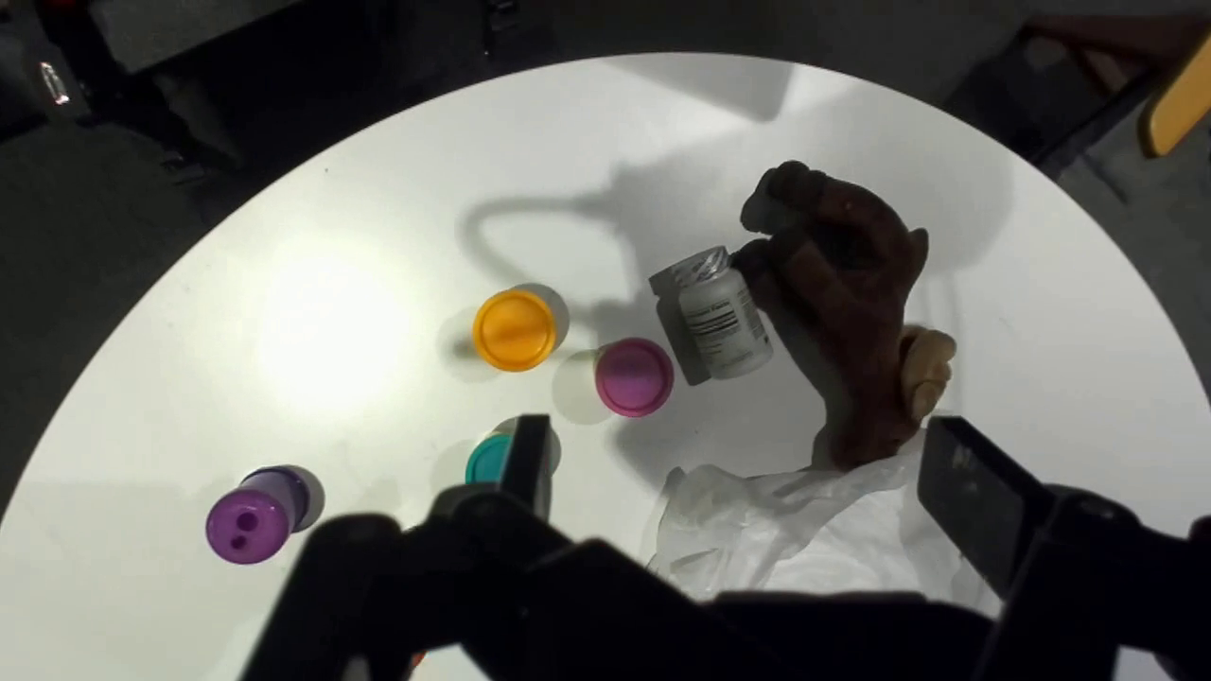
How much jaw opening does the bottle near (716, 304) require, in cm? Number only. 4.7
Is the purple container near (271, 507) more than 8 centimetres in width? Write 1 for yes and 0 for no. 0
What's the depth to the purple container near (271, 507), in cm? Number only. 39.9
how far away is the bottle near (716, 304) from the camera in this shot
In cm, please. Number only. 45.9
